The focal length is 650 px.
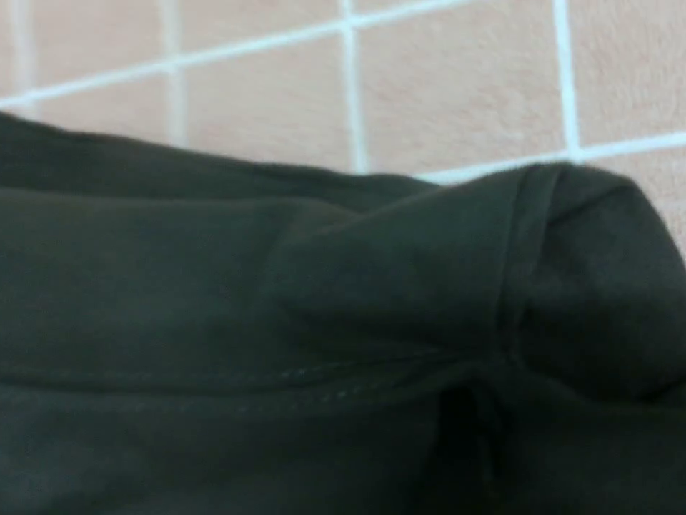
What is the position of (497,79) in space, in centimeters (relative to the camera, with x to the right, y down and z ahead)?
(3.9, -4.5, 16.1)

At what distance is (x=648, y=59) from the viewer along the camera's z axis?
0.489 feet

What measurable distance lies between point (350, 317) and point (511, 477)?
0.050m

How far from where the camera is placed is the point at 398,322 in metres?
0.146

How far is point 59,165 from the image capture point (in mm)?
203

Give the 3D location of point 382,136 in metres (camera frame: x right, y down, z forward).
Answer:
(0.011, -0.032, 0.172)

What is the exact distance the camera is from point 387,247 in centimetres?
14.5

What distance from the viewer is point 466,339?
0.474 feet

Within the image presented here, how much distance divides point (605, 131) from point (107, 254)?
13.1 centimetres

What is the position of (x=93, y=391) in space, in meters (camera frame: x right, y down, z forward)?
(-0.065, 0.035, 0.177)

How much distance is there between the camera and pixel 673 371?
0.129 m

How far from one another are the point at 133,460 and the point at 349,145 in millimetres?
102

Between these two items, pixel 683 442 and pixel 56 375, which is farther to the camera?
pixel 56 375

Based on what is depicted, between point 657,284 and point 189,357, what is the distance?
0.371 feet

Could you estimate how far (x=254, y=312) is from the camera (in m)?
0.164

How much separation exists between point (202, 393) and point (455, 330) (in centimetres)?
6.7

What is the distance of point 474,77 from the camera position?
16.3 cm

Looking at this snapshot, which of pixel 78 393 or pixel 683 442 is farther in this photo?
pixel 78 393

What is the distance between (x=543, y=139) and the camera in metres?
0.159

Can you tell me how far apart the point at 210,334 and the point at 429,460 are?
2.49 inches
